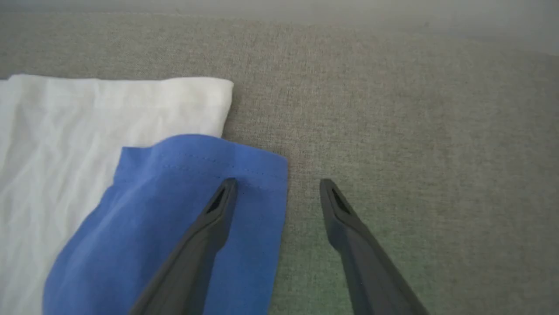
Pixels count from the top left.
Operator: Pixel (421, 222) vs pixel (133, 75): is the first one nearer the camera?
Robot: Yes
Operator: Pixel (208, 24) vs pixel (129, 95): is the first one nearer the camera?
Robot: No
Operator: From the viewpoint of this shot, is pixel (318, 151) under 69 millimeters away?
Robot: No
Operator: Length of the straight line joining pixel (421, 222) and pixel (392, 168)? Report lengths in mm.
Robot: 34 millimeters
